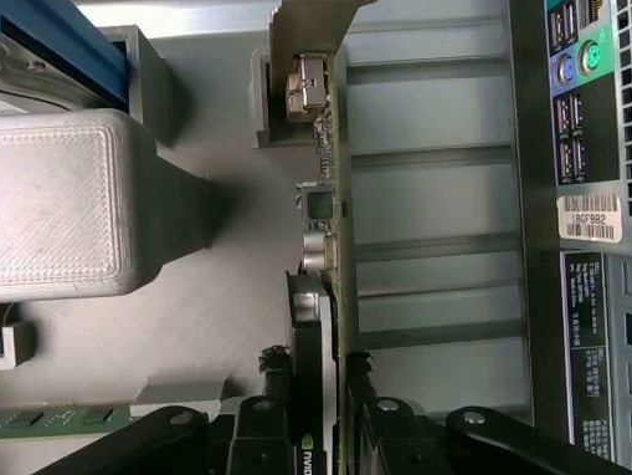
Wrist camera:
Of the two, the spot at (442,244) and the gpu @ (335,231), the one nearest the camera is the gpu @ (335,231).
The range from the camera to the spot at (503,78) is 21.8 cm.
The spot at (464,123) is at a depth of 21.8 cm.
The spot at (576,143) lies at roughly 19.1 cm from the camera.
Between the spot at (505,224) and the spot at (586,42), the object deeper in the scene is the spot at (505,224).
